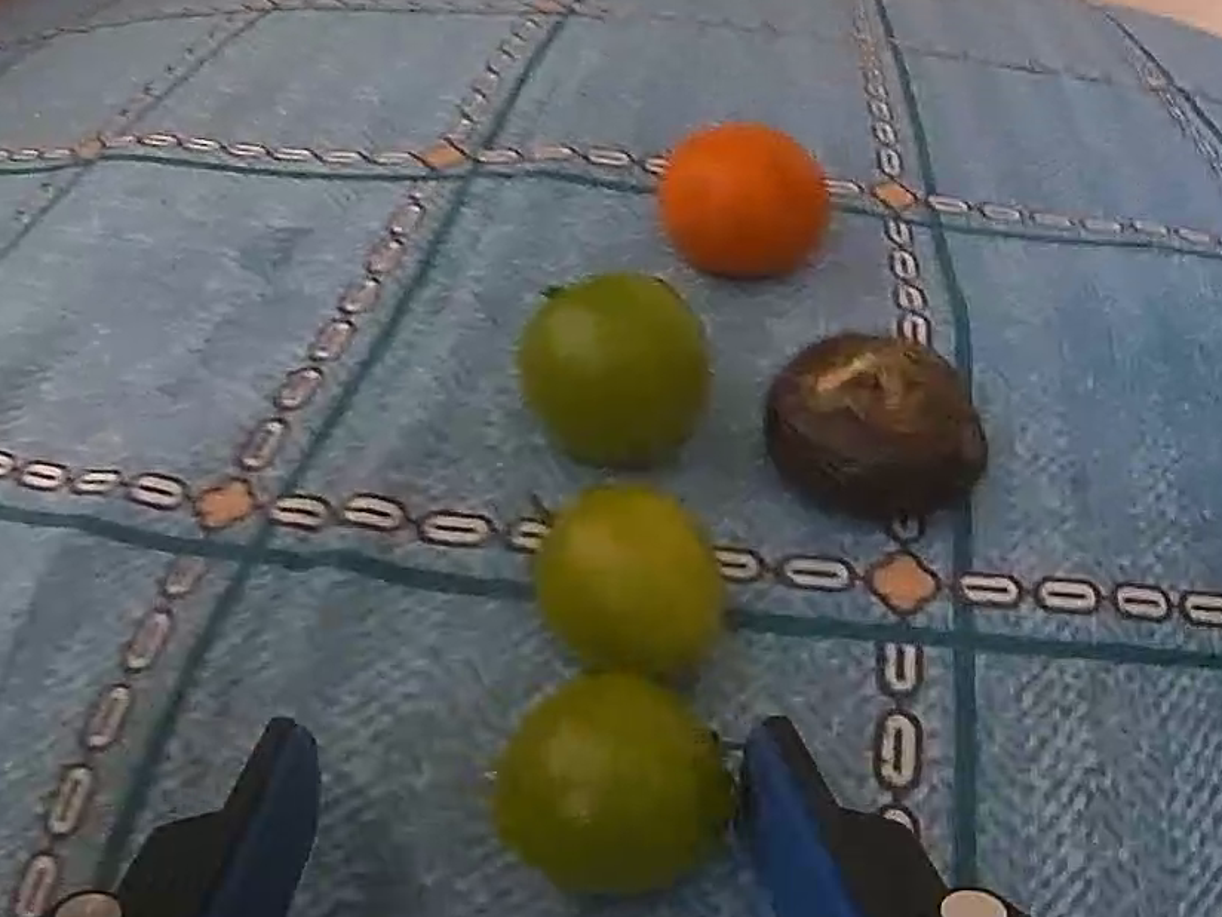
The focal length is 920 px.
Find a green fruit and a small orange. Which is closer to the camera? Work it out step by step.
Green fruit: at (610, 793), depth ≈ 10.8 cm
Small orange: at (742, 196), depth ≈ 18.7 cm
Compare the depths: 10.8 < 18.7
Answer: green fruit
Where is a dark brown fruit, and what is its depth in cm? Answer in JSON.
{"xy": [874, 431], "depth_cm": 14.6}
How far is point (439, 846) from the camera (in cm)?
12.6
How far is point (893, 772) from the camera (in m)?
0.127
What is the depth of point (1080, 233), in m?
0.209
